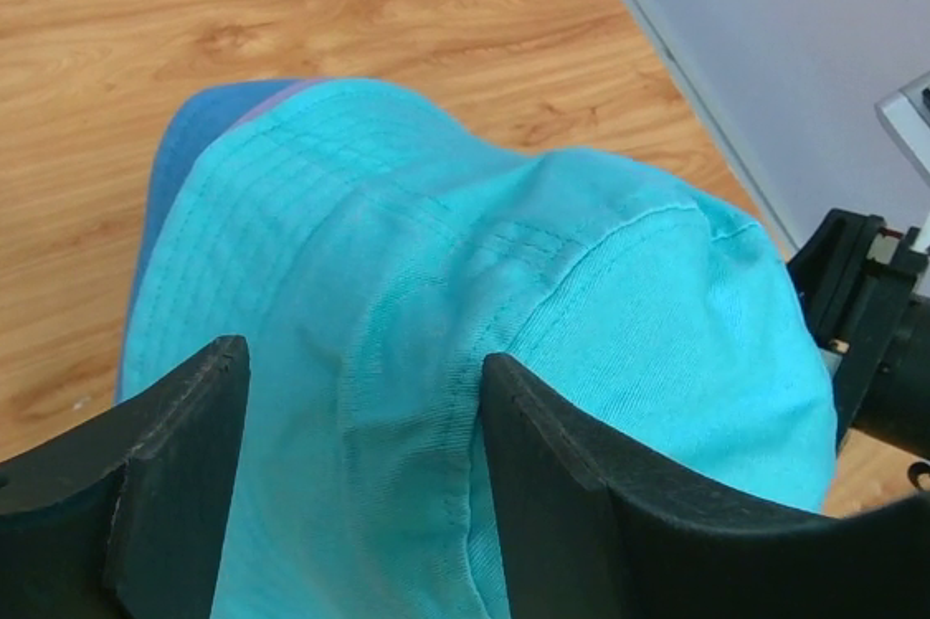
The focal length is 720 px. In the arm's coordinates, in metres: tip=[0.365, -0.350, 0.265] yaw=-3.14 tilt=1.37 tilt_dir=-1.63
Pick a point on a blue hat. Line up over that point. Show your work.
Blue hat: pixel (397, 250)
Where the gripper would land: (328, 404)
Offset right in the image ~ 0.014 m
Offset up in the image ~ 0.041 m
Image right, in the arm's axes = (cos(yaw), sin(yaw)) = (cos(-3.14), sin(-3.14)) = (-1.000, -0.002)
Image up, in the arm's axes = (-sin(yaw), cos(yaw)) = (0.002, -1.000)
Move = offset right * image right + offset up * image up = 0.014 * (-1.000, -0.002) + 0.041 * (0.002, -1.000) = (-0.014, -0.041) m
Target = tip + move = (0.365, -0.350) + (-0.014, -0.041) = (0.351, -0.391) m
Distance to move = sqrt((-0.014)**2 + (-0.041)**2) = 0.043 m
Lined up to begin with (within 0.02 m)? 0.043 >= 0.02, so no
